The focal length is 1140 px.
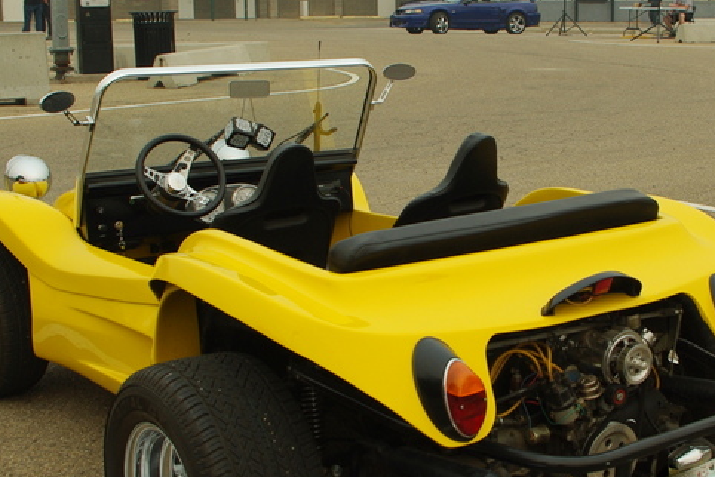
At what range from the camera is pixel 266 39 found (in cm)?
2957

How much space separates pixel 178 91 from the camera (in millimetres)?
4216

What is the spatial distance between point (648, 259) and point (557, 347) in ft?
1.50

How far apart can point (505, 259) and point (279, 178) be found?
39.1 inches

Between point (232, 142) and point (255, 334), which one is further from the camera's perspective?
point (232, 142)

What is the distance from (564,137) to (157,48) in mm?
7955

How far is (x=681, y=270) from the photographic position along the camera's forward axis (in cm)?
325

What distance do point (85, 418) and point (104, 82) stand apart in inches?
52.2

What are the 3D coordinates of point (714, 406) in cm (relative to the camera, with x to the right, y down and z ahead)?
(102, 48, 321)

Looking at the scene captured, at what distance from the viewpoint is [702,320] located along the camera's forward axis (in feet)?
10.6

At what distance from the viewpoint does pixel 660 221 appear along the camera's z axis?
3.43 m

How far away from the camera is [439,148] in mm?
11187

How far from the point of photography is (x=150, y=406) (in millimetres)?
2979

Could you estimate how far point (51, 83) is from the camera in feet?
54.6

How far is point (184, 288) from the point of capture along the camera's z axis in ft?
10.3

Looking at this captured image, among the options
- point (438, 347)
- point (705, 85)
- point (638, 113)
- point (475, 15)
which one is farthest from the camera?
point (475, 15)

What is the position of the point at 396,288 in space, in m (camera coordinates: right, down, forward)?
(0.10, 0.13, 2.93)

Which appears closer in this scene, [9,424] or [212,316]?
[212,316]

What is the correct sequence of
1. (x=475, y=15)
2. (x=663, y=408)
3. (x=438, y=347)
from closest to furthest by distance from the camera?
(x=438, y=347) < (x=663, y=408) < (x=475, y=15)

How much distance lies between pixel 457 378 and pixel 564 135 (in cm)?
969

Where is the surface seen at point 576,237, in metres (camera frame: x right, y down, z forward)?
(0.63, 0.00, 3.25)

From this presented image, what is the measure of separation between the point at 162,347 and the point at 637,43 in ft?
86.1

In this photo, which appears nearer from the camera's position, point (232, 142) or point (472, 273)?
point (472, 273)
